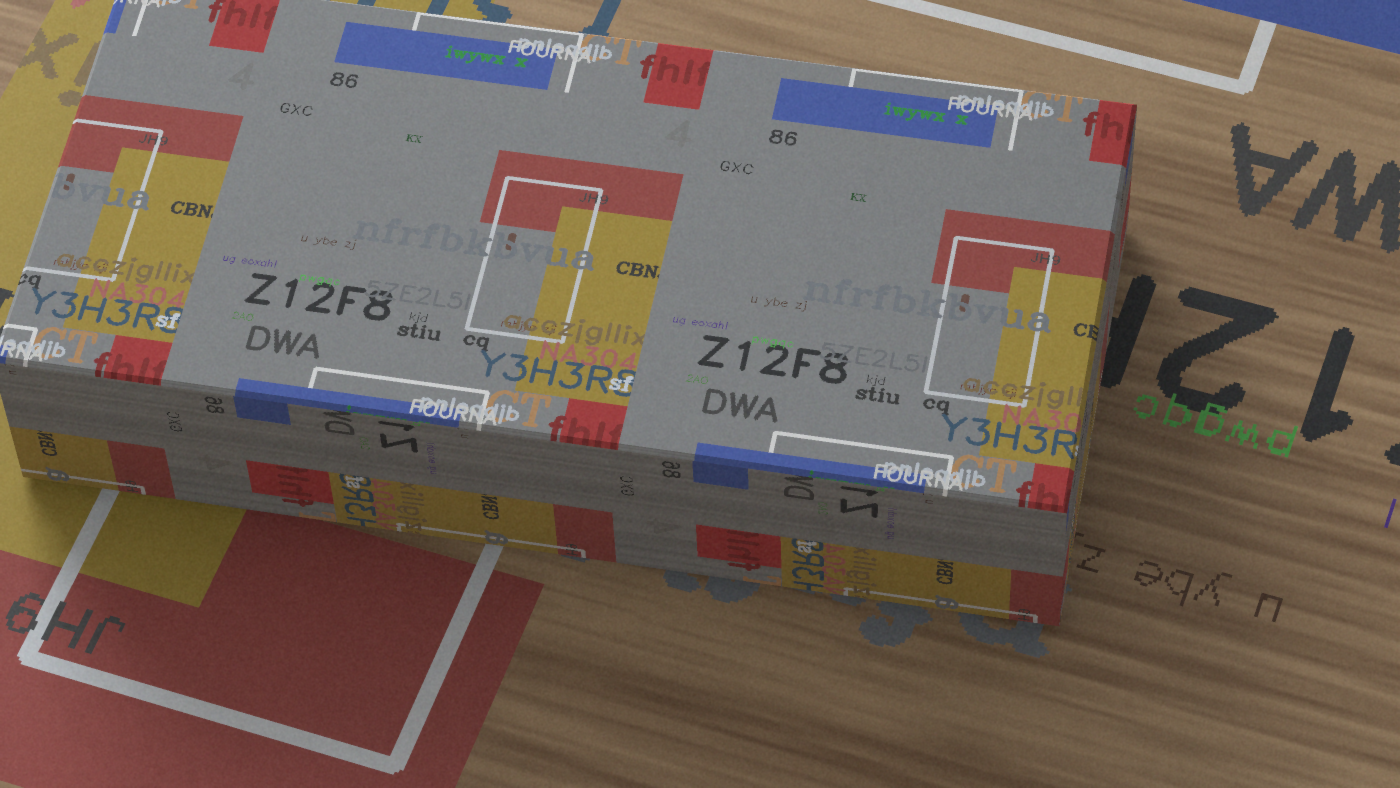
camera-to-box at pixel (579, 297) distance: 75.0cm
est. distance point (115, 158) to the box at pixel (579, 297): 8.5cm
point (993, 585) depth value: 74.6cm
